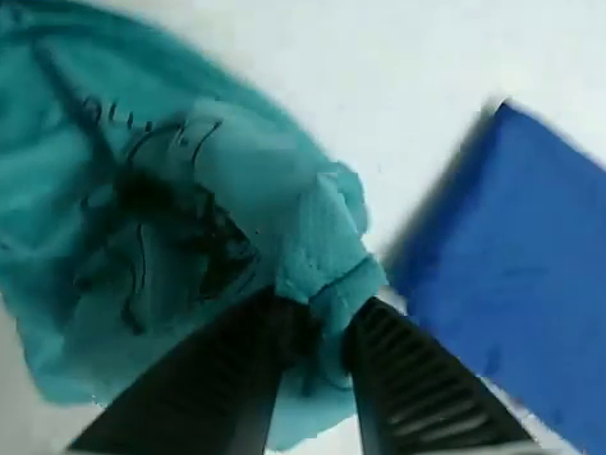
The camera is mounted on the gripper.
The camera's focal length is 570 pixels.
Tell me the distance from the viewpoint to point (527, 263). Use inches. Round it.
12 in, roughly.
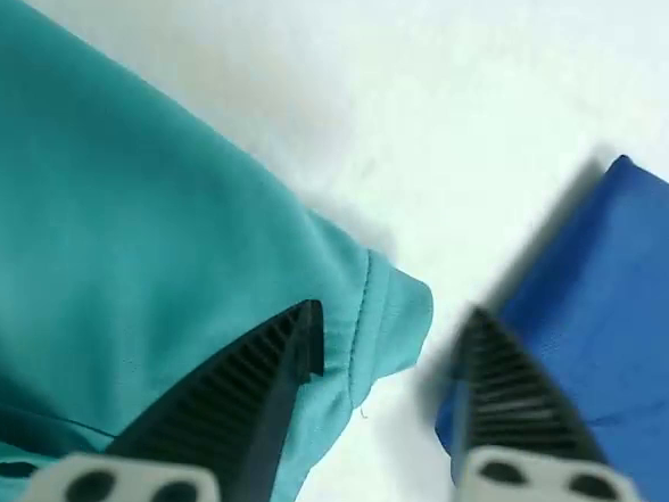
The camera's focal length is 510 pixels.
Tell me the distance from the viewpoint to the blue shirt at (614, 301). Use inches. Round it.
7 in, roughly.
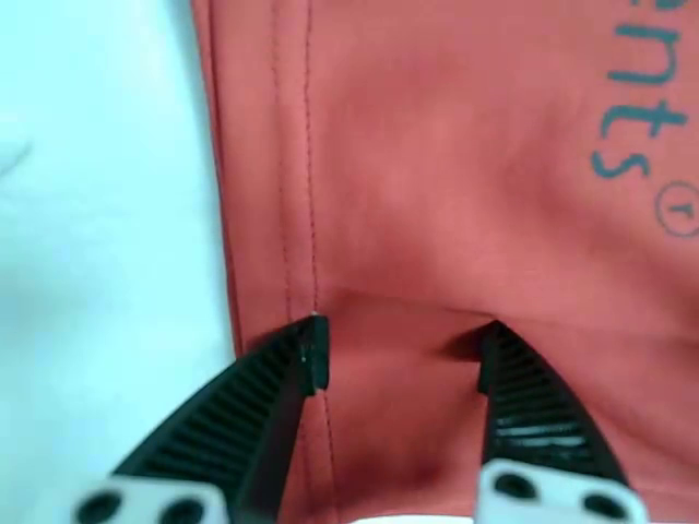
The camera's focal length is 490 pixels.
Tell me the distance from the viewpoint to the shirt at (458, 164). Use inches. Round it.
4 in, roughly.
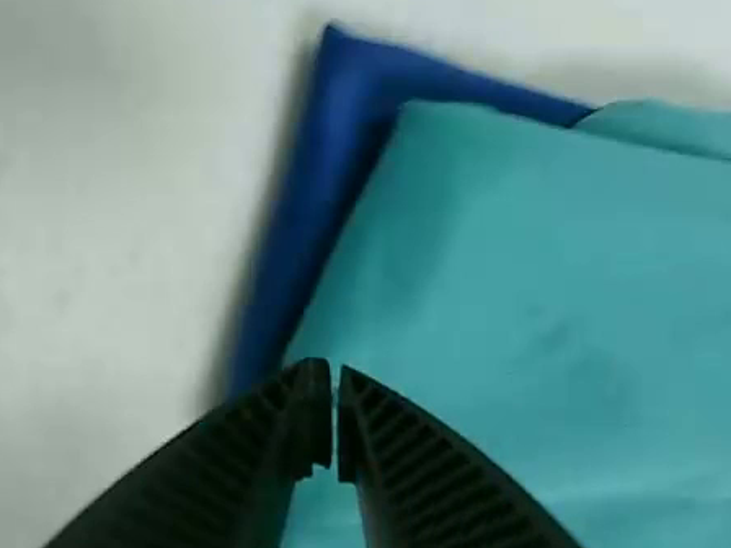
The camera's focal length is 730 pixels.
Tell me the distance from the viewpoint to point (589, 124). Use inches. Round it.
8 in, roughly.
